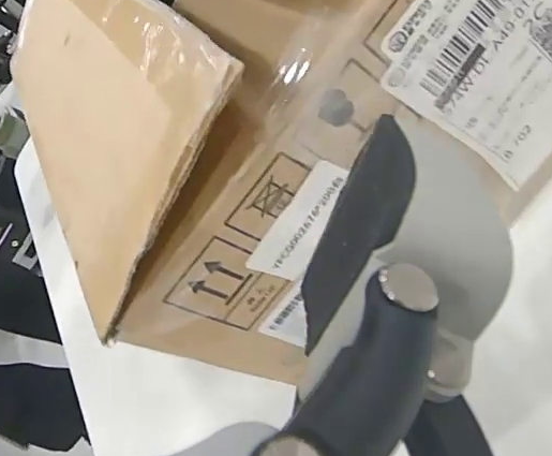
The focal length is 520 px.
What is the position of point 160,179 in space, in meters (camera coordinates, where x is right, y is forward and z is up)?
(-0.038, 0.174, 0.013)

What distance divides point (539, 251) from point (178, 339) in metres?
0.17

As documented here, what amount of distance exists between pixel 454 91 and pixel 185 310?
0.13 metres

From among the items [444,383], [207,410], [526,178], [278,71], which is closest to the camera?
[444,383]

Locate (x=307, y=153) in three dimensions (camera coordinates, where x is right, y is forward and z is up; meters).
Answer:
(0.011, 0.194, 0.024)

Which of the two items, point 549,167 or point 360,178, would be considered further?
point 549,167

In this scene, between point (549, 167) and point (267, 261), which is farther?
point (549, 167)

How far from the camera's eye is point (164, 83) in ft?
0.59

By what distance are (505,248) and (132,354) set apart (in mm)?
402

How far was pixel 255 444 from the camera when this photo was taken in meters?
0.07

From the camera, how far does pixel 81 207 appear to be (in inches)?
8.54

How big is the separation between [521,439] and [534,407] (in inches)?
0.57

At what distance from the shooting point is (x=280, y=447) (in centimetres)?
6.7

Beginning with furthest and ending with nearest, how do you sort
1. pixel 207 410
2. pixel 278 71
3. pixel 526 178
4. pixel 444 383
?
pixel 207 410 → pixel 526 178 → pixel 278 71 → pixel 444 383

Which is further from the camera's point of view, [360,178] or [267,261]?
[267,261]

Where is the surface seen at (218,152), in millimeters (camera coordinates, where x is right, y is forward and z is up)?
(-20, 189, 24)

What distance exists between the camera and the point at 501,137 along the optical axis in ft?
0.81

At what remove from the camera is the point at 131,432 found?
42.5cm

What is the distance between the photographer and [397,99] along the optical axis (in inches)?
7.94

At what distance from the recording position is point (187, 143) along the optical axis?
0.17 meters

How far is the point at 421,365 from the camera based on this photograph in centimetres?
8.2

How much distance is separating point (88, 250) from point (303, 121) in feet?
0.33

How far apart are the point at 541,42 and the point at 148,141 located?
16.2 cm
